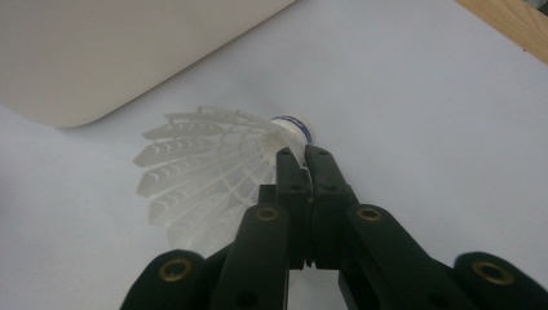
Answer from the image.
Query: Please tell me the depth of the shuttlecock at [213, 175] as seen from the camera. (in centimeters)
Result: Maybe 16.2 cm.
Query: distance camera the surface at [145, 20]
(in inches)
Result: 5.4 in from the camera.
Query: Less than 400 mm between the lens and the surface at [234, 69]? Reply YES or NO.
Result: YES
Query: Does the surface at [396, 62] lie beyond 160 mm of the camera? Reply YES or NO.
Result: YES
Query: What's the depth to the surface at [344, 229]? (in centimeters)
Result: Its depth is about 7.5 cm.
